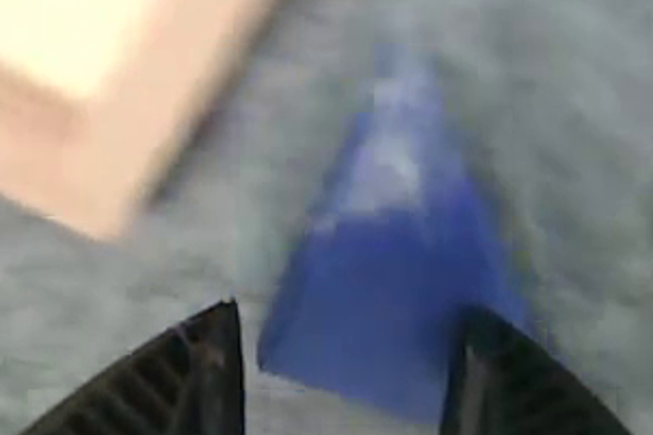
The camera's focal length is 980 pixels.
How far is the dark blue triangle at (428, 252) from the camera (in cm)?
12.4
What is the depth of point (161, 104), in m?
0.106
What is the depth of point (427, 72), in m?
0.114
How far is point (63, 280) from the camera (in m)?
0.125
